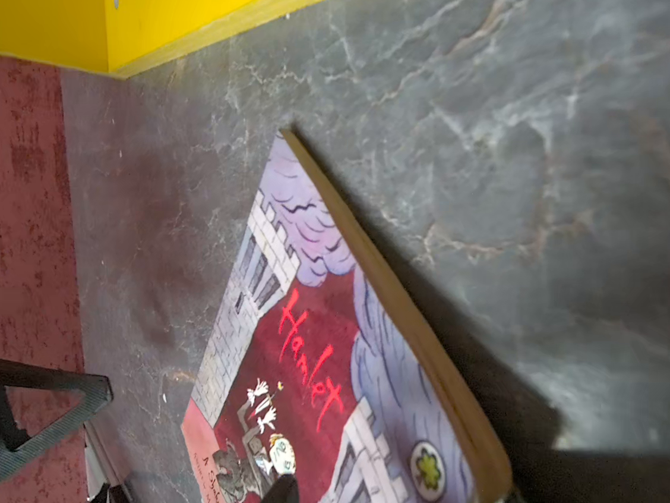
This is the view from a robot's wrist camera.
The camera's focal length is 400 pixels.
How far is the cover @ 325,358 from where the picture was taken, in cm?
Depth: 13.1 cm.
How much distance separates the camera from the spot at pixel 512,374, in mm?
I'd estimate 87 mm.
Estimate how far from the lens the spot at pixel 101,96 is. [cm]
That's 38.6 cm.
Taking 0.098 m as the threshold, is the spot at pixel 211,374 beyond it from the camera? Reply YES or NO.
YES.
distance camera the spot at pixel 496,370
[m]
Around 0.091 m.
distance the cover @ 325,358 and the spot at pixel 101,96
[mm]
Roughly 355 mm.
